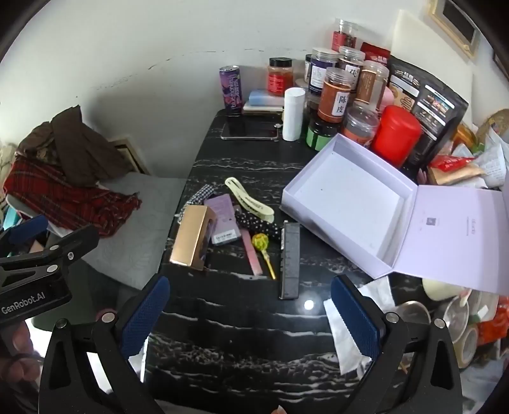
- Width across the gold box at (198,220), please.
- 2.1 in
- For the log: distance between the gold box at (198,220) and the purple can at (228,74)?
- 15.7 in
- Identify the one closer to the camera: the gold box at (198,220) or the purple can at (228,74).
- the gold box
